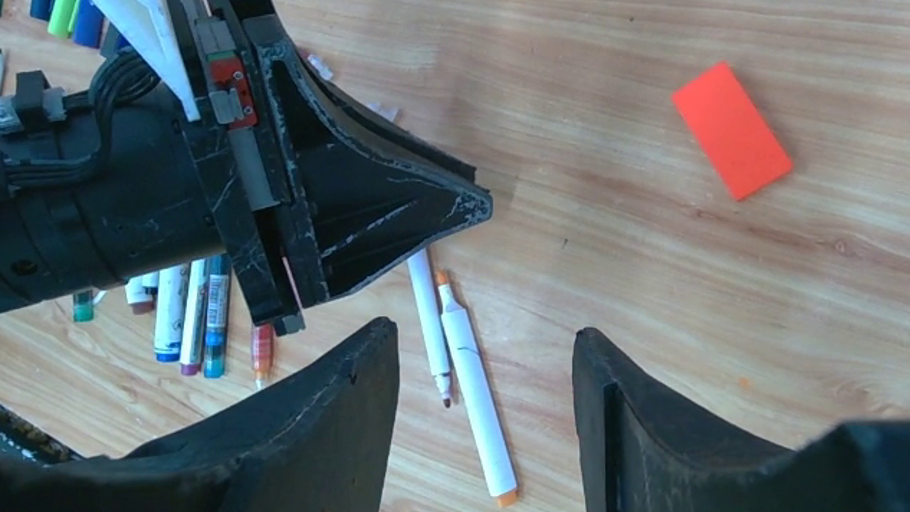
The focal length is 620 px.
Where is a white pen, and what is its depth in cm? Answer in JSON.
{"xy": [457, 325], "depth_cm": 28.9}
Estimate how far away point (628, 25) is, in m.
0.265
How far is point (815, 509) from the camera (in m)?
0.039
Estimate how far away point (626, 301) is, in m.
0.268
